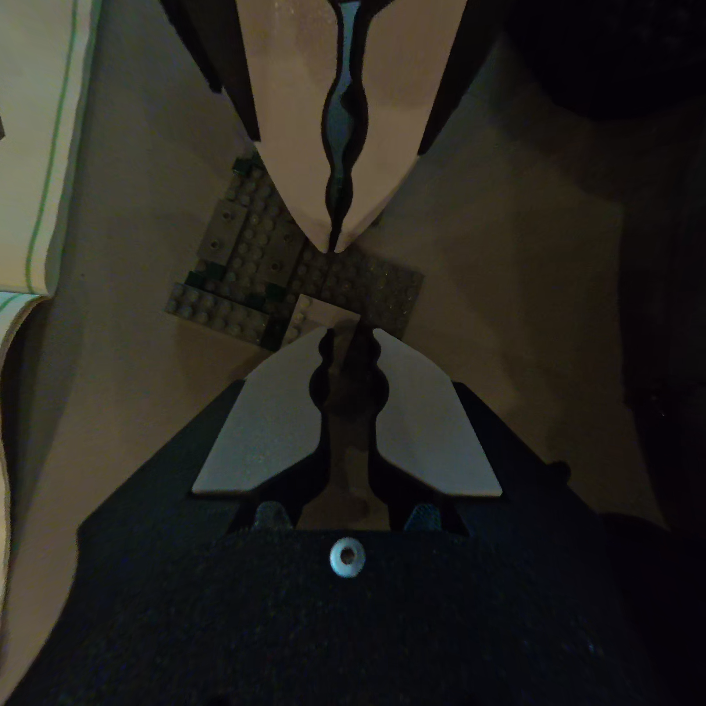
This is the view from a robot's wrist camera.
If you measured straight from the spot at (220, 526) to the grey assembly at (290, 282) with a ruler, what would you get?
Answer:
around 4.8in
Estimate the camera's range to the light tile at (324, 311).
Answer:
around 6.0in
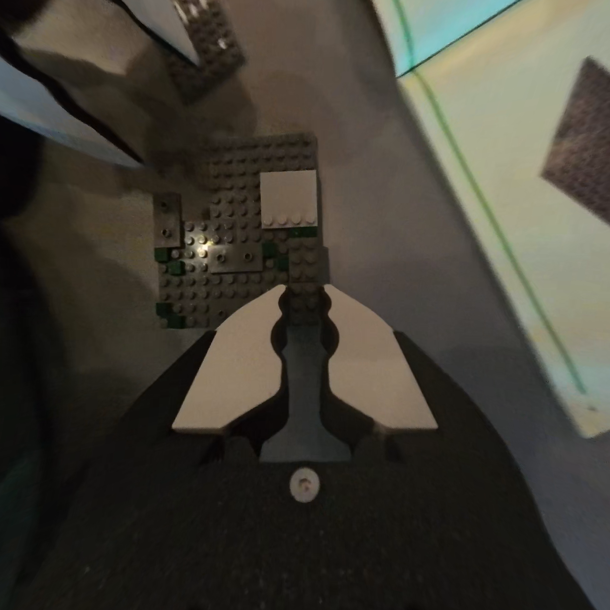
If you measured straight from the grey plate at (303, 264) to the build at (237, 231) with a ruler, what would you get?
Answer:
around 1.7in
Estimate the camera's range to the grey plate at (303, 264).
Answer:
around 5.6in
